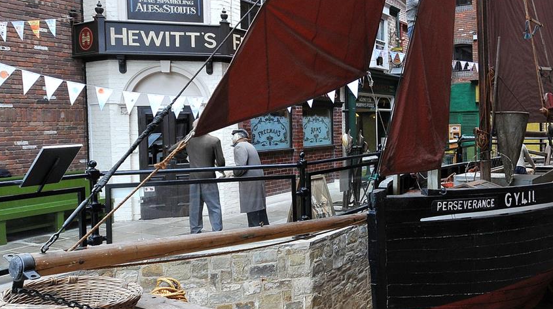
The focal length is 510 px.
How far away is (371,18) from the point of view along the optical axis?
182 inches

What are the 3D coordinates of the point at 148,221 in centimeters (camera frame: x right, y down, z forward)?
(-187, 101, 852)

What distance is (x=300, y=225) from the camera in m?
4.25

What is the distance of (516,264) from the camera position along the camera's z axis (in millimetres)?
5458

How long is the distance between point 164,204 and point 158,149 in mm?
1781

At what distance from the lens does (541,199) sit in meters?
5.59

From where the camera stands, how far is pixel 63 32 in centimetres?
973

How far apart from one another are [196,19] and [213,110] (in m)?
6.80

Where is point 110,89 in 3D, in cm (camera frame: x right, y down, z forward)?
(-271, -112, 940)

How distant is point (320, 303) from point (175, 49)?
534cm

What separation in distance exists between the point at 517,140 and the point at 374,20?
9.79ft

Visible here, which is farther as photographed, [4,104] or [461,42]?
[461,42]

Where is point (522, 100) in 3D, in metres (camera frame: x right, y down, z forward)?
(4.29, -0.94, 8.25)

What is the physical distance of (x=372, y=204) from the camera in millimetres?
5125

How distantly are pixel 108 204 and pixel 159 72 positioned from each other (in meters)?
3.52

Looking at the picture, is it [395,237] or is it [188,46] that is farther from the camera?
[188,46]

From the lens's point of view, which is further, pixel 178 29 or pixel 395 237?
pixel 178 29

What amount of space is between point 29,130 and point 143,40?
230 centimetres

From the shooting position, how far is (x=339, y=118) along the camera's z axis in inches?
519

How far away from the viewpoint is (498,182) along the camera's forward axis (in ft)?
21.4

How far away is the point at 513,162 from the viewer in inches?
252

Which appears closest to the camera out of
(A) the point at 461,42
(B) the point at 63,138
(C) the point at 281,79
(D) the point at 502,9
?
(C) the point at 281,79

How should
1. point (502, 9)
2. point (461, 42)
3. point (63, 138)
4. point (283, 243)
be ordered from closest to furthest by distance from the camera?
point (283, 243) < point (502, 9) < point (63, 138) < point (461, 42)
